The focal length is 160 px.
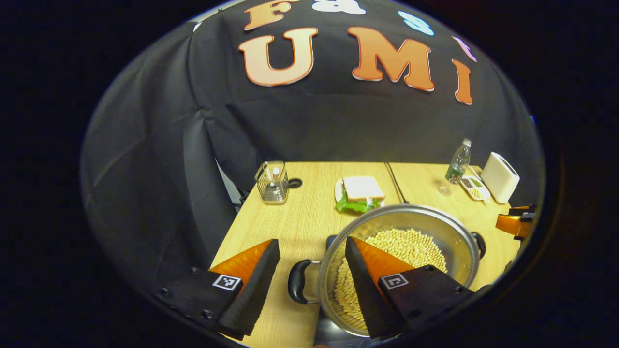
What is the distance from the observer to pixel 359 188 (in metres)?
0.405

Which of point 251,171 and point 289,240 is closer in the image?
point 289,240

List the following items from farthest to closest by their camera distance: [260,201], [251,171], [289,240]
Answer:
[251,171] → [260,201] → [289,240]

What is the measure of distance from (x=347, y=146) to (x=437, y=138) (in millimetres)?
433

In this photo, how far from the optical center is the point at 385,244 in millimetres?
235

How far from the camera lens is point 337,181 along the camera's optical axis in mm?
492

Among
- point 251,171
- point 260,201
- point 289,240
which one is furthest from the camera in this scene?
point 251,171

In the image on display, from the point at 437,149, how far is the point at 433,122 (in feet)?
0.500

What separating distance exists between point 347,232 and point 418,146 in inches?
22.71

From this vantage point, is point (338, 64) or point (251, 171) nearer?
point (338, 64)

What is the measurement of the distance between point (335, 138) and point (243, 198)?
1.873 ft

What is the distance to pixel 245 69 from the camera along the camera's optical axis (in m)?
0.388

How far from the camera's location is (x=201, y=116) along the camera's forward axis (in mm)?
524

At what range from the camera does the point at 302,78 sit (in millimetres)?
411

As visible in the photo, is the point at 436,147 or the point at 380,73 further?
the point at 436,147

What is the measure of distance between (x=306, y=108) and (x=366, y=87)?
0.228 meters

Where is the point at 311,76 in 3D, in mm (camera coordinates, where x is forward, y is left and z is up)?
(404, -6, 371)

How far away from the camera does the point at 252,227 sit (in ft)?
1.152

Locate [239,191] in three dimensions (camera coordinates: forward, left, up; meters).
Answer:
(0.738, 0.364, -0.093)

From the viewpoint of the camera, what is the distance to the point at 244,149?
2.026 ft

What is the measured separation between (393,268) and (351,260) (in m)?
0.042

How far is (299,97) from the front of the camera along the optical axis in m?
0.464

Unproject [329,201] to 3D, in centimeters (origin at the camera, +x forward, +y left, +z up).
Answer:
(42.6, -5.6, -8.3)
